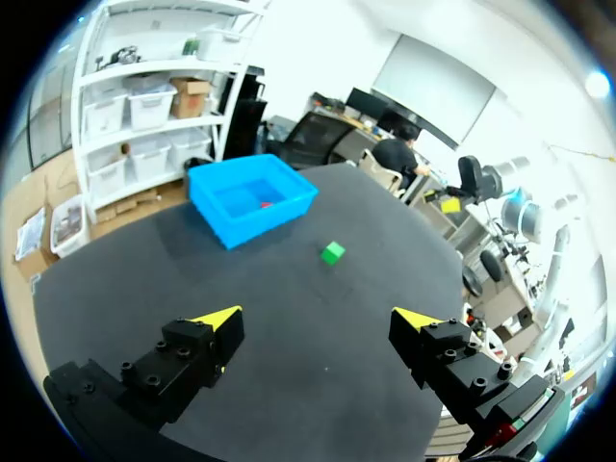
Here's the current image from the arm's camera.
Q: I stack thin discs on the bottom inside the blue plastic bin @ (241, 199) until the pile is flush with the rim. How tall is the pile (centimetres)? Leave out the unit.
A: 6.8
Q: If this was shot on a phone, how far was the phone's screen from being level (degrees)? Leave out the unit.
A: 51
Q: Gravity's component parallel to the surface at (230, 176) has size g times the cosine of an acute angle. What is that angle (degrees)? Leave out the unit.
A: 5
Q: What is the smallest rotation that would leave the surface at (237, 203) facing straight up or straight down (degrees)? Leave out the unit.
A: 2
